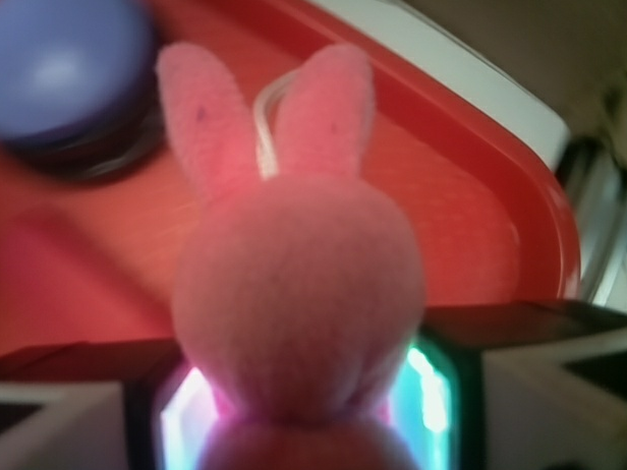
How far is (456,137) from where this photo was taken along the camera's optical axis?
13.8 cm

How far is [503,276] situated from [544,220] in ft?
0.093

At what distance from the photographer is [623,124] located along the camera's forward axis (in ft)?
0.498

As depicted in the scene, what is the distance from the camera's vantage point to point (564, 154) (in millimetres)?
164

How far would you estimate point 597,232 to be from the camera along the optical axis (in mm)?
150

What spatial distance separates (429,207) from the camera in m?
0.143

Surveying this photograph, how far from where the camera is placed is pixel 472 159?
0.142 meters

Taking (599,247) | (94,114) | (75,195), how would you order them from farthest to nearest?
(599,247)
(75,195)
(94,114)

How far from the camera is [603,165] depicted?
157mm

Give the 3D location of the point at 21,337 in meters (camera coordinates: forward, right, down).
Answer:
(0.113, -0.109, 0.038)

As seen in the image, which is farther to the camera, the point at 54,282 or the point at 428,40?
the point at 428,40

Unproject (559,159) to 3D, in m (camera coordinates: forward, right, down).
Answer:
(0.163, 0.122, -0.038)

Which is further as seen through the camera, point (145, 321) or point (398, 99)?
point (398, 99)

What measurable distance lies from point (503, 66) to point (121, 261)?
19.5cm

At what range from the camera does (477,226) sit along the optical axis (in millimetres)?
146

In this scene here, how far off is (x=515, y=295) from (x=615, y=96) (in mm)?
109

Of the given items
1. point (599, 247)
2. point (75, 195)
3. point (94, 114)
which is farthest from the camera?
point (599, 247)

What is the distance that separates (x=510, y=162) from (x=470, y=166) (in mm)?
16

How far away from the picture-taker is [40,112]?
0.312 feet

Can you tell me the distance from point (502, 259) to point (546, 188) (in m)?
0.034

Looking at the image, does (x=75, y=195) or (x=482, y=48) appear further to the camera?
(x=482, y=48)

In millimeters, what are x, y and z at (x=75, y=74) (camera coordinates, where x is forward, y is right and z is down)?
(97, -74, -50)

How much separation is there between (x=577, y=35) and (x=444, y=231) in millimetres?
103
